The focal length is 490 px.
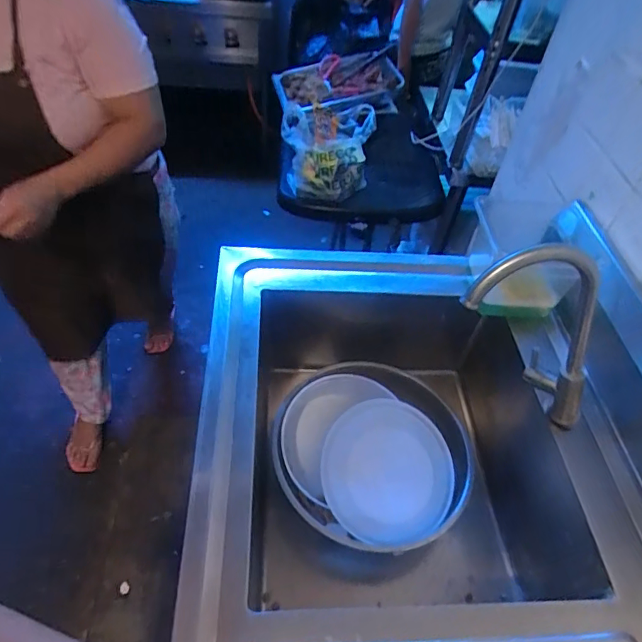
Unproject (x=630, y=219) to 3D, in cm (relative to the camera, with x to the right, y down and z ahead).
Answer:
(45.2, -14.8, 71.5)

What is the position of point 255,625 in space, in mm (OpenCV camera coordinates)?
(-64, 299, 481)

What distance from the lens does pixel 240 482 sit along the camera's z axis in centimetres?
58.9

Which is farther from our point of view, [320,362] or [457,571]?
[320,362]

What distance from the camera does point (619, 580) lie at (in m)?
0.552

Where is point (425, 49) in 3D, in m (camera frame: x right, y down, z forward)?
(0.405, -1.049, 1.893)

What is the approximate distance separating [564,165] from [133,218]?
0.879m

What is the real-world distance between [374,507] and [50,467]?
1.147m

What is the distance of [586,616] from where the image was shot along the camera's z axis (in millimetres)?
524

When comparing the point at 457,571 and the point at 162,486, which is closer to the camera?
the point at 457,571

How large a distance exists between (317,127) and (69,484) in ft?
4.024

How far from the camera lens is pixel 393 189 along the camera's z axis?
135.7 cm

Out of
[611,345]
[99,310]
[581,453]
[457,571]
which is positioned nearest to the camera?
[581,453]

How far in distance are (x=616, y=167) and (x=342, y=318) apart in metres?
0.488

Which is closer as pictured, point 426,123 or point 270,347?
point 270,347

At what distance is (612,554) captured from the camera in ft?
1.888

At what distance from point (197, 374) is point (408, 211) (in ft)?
2.989

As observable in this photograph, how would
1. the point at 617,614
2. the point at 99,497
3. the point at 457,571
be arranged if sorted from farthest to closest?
the point at 99,497, the point at 457,571, the point at 617,614

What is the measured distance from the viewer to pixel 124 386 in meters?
1.654

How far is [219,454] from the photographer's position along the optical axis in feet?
1.996

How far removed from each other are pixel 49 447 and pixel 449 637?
1375 millimetres

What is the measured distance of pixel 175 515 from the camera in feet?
4.258

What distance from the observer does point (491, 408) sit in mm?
945
